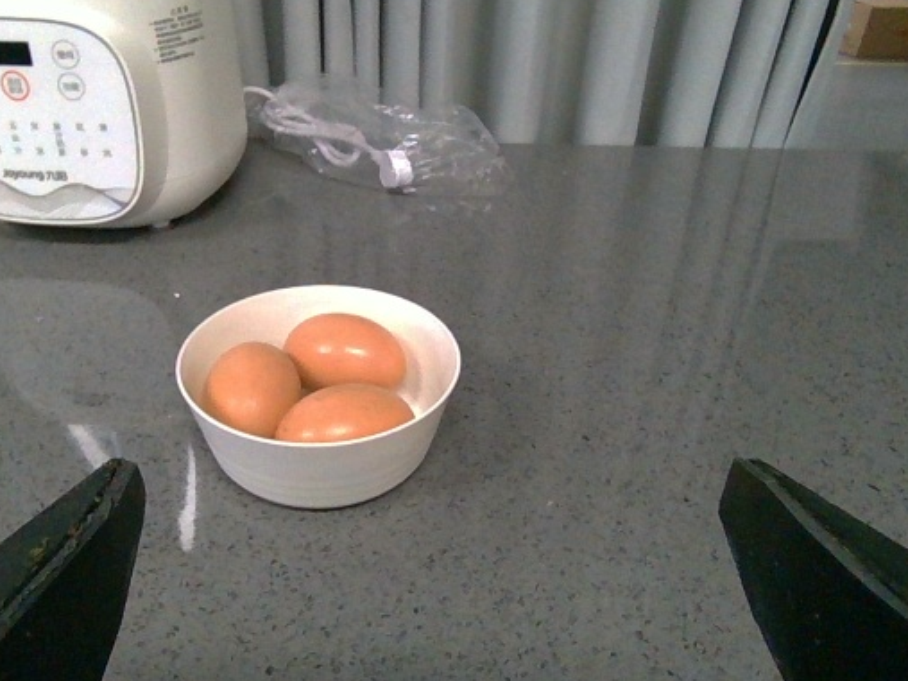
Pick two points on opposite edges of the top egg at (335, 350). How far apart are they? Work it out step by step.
Physical span ≈ 5.3 cm
Edges: (287, 352), (402, 349)
Span in the image = √((402 − 287)² + (352 − 349)²) = 115 px
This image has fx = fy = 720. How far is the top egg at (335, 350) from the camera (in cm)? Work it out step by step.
Depth = focal length × physical span / span in the image = 720 × 5.3 / 115 = 33.2 cm
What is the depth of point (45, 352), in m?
0.39
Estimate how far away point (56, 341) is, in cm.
39.9
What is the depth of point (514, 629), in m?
0.24
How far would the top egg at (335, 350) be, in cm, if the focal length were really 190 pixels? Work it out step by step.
Depth = focal length × physical span / span in the image = 190 × 5.3 / 115 = 8.8 cm
